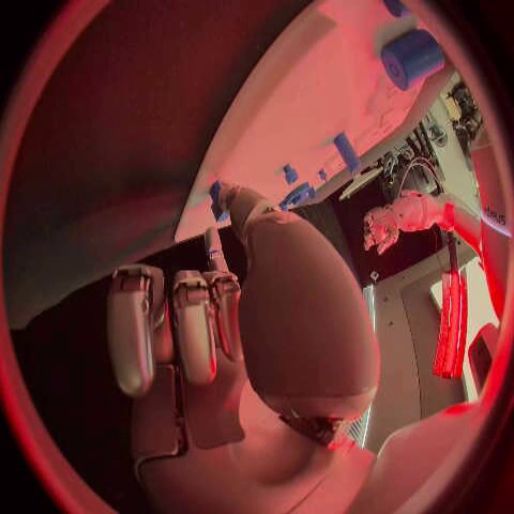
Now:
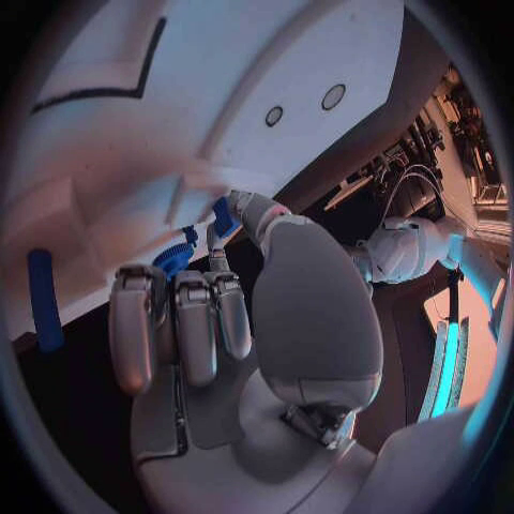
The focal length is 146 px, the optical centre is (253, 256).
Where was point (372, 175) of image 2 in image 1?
[382, 166]
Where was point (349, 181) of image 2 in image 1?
[362, 173]
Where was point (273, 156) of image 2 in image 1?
[363, 145]
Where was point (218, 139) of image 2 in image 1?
[364, 135]
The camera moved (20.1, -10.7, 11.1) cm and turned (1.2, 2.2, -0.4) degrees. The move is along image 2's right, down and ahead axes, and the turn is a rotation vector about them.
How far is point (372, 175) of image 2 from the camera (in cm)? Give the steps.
Same point in image 1: (382, 166)
Lens distortion: too large to triangulate
Depth ≈ 97.8 cm
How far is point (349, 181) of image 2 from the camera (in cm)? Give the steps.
Same point in image 1: (362, 173)
Lens distortion: too large to triangulate
Depth ≈ 112.2 cm
